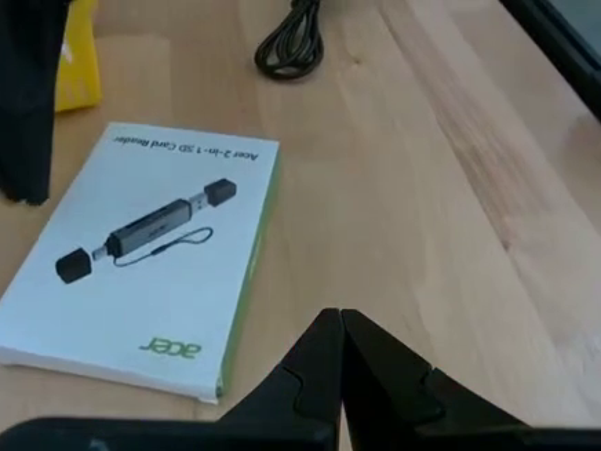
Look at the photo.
Let's figure out how wide the white cardboard box is. Give it in metres. Answer: about 0.086 meters
From where this photo was taken, how far away is the white cardboard box? Give it in metres. Answer: about 0.158 meters
